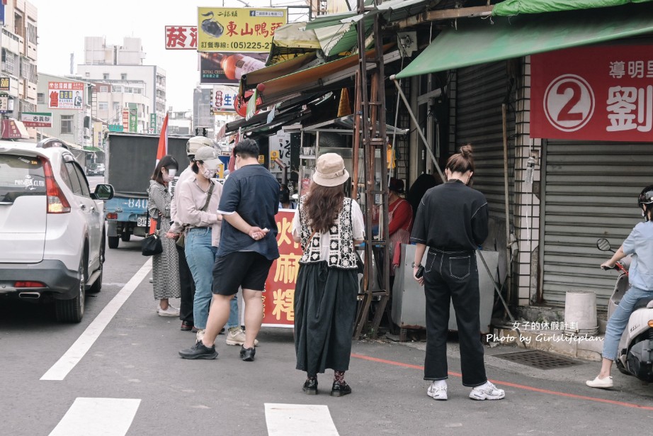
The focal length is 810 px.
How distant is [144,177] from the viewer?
18.0 metres

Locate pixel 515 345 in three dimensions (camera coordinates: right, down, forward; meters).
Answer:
(1.89, 1.27, 8.05)

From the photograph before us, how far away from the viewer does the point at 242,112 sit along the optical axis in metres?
12.8

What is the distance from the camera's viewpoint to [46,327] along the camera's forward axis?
8164 mm

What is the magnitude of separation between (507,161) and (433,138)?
3440mm

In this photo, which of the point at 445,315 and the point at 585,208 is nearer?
the point at 445,315

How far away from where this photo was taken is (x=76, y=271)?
7906 mm

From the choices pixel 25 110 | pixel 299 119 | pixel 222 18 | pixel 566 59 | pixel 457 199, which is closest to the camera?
pixel 457 199

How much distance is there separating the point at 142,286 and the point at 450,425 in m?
7.36

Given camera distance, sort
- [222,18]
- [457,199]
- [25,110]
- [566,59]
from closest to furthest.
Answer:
[457,199], [566,59], [222,18], [25,110]

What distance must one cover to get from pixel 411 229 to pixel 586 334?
8.16 ft

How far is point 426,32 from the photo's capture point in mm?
8562

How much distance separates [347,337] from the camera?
5.90m

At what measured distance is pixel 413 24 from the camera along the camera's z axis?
7859mm

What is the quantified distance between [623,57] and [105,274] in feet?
29.2

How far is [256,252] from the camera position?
6.64 meters

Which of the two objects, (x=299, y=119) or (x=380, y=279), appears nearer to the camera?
(x=380, y=279)

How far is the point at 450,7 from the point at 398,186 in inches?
79.6

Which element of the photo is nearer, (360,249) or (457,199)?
(457,199)

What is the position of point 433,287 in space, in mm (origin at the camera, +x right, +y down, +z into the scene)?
(795, 517, 6020)

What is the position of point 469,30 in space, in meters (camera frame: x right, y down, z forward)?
(1.38, -1.80, 7.79)

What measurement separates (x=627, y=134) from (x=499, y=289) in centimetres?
214

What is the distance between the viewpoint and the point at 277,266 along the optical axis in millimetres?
8164
